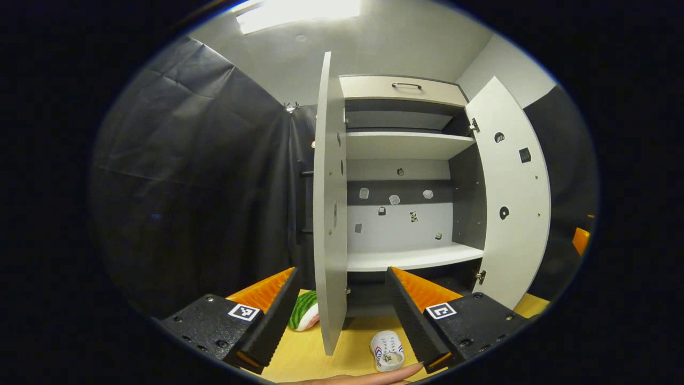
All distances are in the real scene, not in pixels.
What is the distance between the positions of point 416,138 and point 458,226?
19.16 inches

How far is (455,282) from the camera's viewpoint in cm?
53.6

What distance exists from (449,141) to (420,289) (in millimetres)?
605

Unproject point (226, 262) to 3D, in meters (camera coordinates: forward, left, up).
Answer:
(0.522, 0.465, -0.312)

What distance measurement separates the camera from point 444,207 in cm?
71.1

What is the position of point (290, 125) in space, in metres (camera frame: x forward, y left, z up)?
(1.060, 0.355, 0.545)

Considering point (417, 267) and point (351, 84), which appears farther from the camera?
point (351, 84)

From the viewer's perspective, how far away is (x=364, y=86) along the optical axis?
0.506 meters

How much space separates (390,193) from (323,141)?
0.588 metres

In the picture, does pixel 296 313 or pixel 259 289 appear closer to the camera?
pixel 259 289

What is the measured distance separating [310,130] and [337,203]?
2.947 feet

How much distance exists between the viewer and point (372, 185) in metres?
0.756

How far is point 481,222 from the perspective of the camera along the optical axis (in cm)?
45.1

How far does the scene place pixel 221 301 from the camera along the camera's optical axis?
6.2cm

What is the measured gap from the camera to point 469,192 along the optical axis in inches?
21.57

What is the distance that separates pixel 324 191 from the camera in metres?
0.207

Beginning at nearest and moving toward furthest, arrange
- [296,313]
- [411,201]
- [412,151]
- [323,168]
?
1. [323,168]
2. [296,313]
3. [412,151]
4. [411,201]

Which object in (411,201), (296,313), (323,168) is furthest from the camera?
(411,201)

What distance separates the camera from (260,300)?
0.272 feet

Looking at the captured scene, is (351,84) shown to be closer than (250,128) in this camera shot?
Yes

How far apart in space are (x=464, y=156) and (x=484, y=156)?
0.154 meters

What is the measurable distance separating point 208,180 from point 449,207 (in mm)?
1036

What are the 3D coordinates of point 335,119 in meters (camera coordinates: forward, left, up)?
(0.308, 0.012, 0.168)
